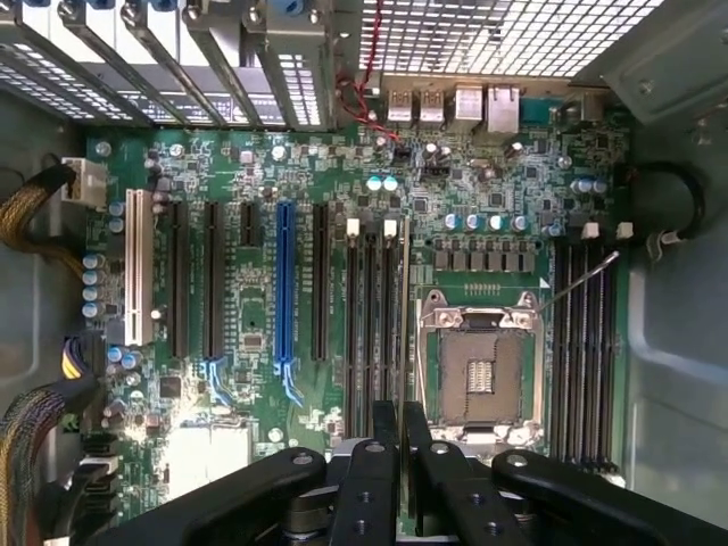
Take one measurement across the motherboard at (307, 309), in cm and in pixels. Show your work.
True size ≈ 31.9 cm
Edges: (88, 326), (623, 286)
Size in pixels = √((623 − 88)² + (326 − 286)²) = 536 px
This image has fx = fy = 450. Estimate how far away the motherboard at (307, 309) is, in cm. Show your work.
Depth = focal length × true size / size in pixels = 450 × 31.9 / 536 = 26.8 cm
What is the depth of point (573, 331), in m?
0.267
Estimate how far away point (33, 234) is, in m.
0.214
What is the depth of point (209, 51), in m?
0.166
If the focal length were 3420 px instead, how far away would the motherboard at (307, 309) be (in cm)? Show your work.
Depth = focal length × true size / size in pixels = 3420 × 31.9 / 536 = 203.5 cm
